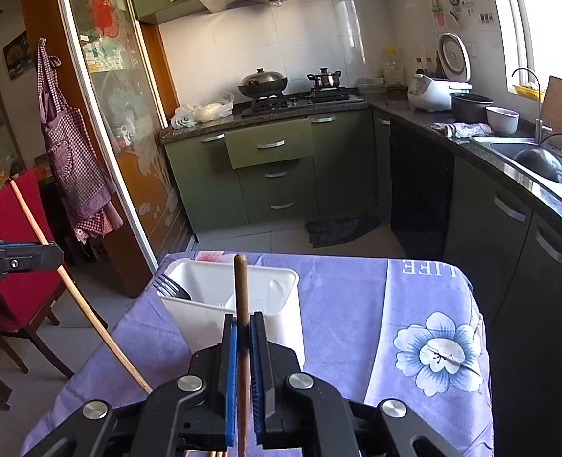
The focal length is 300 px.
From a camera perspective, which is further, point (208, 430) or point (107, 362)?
point (107, 362)

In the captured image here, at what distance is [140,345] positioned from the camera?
43.0 cm

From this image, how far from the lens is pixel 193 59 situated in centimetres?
193.1

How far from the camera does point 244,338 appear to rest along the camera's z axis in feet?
0.381

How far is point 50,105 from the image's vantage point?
96.7 centimetres

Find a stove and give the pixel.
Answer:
[289, 101]

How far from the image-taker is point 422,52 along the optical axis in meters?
1.588

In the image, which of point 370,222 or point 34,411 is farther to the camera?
point 370,222

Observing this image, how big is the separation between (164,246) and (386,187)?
1.353 m

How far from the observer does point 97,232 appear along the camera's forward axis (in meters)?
1.336

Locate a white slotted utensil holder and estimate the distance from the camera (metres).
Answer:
(275, 291), 0.290 metres

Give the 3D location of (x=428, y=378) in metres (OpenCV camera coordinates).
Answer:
(0.195, 0.183, 0.316)

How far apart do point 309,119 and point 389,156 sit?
47.7 cm

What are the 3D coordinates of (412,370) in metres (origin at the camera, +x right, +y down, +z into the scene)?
(0.175, 0.176, 0.332)

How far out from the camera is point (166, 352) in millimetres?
413

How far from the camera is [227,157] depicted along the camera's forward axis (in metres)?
1.763

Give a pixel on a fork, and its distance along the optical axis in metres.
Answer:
(171, 288), 0.310 metres

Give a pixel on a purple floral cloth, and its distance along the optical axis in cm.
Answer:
(388, 345), 37.5 cm

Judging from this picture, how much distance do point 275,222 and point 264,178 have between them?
1.131 ft

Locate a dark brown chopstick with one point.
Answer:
(240,291)

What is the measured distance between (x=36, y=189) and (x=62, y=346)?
955mm

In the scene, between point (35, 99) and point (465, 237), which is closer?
point (465, 237)
